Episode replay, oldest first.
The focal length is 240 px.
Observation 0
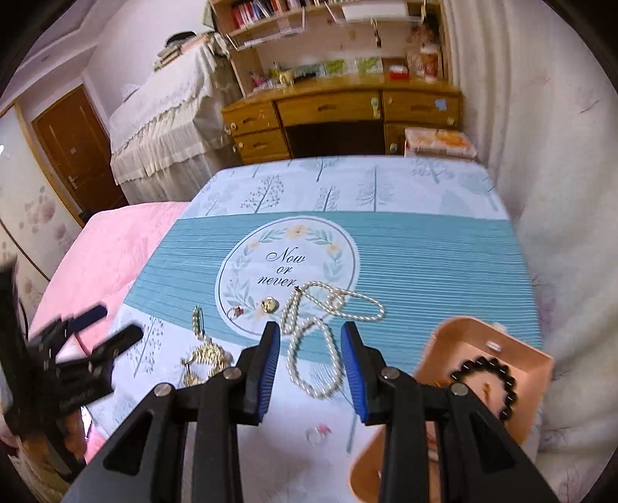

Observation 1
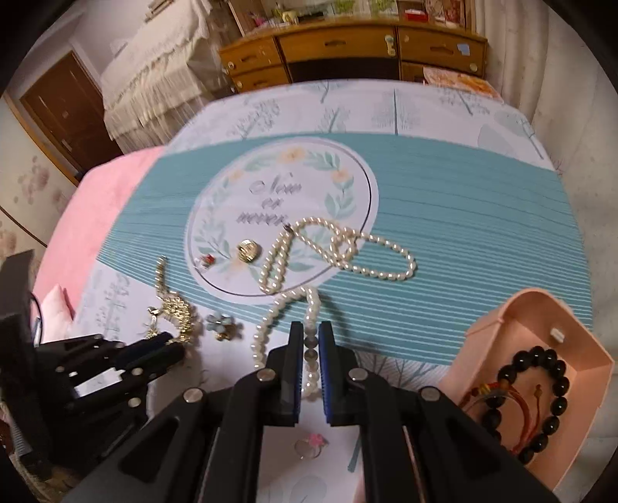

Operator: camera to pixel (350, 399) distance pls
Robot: The depth is 7.0 cm.
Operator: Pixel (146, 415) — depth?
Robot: Approximately 10.1 cm.
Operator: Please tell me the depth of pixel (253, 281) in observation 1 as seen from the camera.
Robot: Around 18.8 cm.
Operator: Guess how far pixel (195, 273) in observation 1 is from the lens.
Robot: It's 20.8 cm away.
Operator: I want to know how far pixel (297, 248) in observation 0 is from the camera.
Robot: Roughly 33.2 cm.
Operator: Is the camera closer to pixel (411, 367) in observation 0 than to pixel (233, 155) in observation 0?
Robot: yes
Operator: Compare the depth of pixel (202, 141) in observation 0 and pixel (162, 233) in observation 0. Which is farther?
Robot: Pixel (202, 141) in observation 0 is further away.
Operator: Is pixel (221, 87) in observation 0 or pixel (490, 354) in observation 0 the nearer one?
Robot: Pixel (490, 354) in observation 0 is closer.
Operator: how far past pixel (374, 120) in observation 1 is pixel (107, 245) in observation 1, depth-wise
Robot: Roughly 4.3 cm.
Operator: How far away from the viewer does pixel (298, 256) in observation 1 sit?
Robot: That's 18.8 cm.
